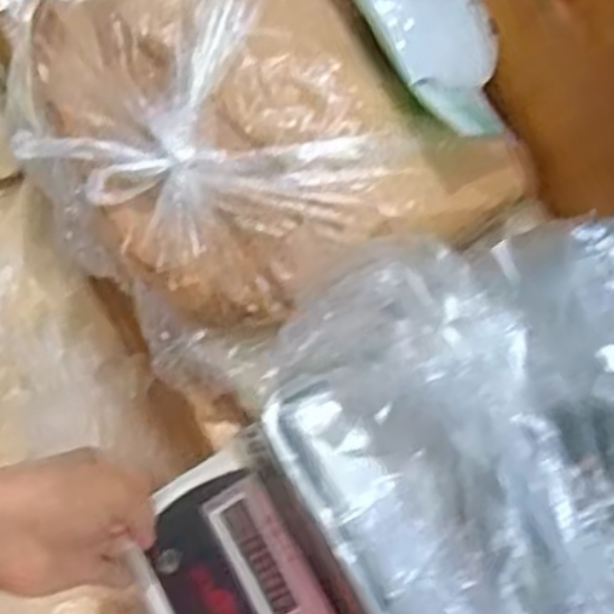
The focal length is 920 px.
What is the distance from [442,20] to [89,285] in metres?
0.329

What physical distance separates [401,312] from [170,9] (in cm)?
28.1

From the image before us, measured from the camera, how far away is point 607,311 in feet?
1.710

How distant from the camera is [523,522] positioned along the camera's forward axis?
0.432m

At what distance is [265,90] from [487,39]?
150mm

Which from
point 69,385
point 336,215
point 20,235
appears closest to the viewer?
point 336,215

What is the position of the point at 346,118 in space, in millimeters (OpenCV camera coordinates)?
(23, -117, 569)

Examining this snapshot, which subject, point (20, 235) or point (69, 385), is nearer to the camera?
point (69, 385)

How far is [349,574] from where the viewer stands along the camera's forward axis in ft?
1.482

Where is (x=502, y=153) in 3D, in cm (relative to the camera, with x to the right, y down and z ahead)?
(12.7, -10.3, 62.7)

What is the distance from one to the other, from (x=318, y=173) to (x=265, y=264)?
2.55 inches

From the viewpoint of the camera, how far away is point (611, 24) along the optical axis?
56.4 centimetres

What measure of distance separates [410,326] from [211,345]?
163 mm

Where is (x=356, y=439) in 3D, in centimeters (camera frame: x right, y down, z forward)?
(2.4, 6.8, 48.3)

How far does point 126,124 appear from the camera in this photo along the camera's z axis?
584 millimetres

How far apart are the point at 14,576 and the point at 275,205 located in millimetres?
268

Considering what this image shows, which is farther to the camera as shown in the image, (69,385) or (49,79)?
(69,385)

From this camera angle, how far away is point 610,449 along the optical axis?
19.52 inches

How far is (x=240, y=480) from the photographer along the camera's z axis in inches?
20.19

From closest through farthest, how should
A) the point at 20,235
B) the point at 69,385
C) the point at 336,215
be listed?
the point at 336,215 < the point at 69,385 < the point at 20,235

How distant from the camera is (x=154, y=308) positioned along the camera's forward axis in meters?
0.571

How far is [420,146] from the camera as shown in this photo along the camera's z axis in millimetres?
585
